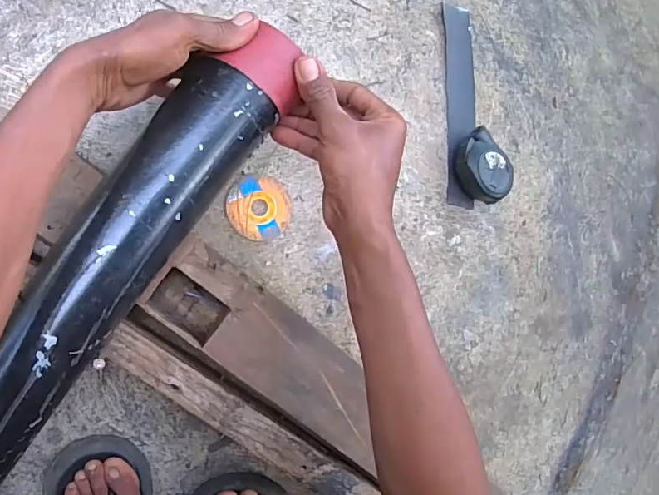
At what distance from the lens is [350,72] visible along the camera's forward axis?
0.49m

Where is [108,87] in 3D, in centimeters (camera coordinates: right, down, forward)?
(-12.7, -10.4, 28.5)

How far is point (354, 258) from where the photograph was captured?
34.9 centimetres

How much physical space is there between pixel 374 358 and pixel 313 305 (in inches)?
5.63

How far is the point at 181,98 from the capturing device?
1.077 feet

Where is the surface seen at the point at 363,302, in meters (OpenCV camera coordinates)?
(0.024, 0.037, 0.349)

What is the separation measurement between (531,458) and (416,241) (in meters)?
0.31

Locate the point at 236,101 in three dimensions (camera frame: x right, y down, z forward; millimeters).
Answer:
(-56, -97, 327)

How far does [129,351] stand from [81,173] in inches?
5.84

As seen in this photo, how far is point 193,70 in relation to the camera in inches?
13.08

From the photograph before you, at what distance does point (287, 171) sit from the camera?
469 millimetres

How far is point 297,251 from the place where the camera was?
1.565 feet

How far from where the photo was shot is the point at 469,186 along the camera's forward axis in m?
0.51

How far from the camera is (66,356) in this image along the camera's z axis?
0.986 ft

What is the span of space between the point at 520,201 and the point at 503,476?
31.3 cm

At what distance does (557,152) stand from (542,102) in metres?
0.06

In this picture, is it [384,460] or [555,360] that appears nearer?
[384,460]

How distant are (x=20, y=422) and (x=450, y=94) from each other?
50.1cm

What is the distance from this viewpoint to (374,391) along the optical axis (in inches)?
13.80
